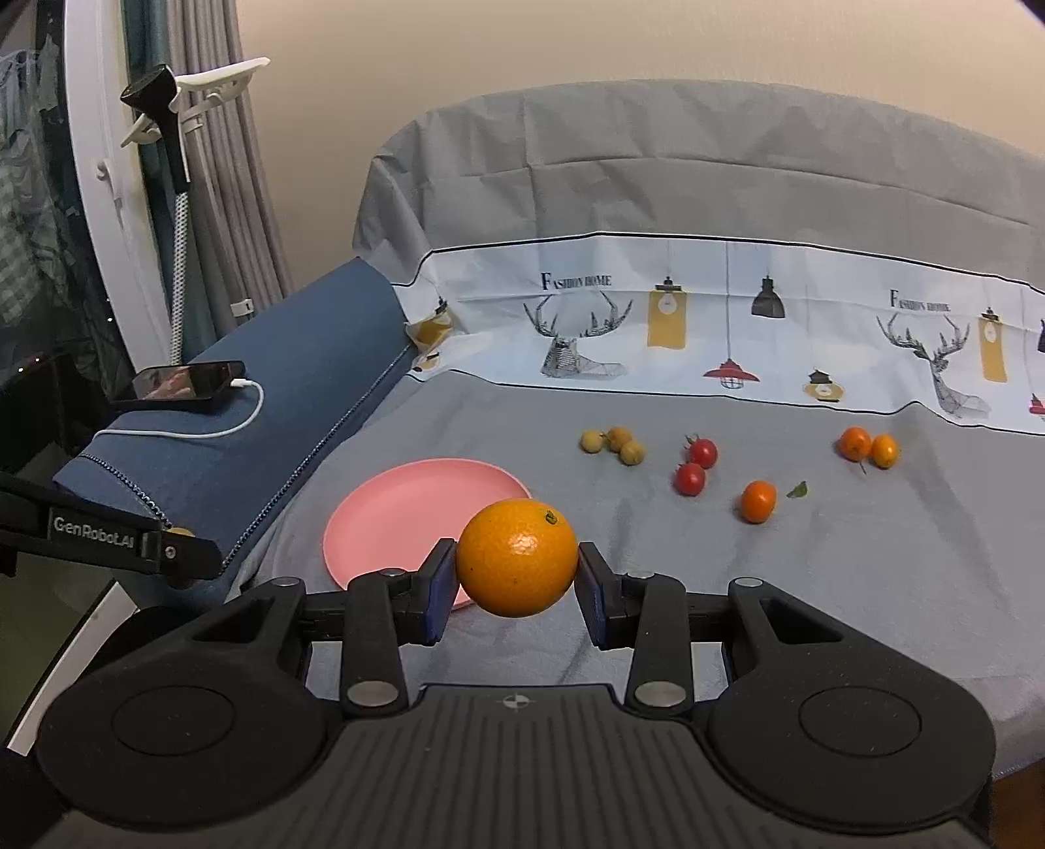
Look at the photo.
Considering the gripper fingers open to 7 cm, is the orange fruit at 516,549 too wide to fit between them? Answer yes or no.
No
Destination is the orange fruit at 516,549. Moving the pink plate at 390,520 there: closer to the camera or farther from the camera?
closer
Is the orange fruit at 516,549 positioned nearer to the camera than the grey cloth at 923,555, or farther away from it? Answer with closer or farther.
closer
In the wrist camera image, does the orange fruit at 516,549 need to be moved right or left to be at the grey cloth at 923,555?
right
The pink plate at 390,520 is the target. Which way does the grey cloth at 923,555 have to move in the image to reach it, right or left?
left
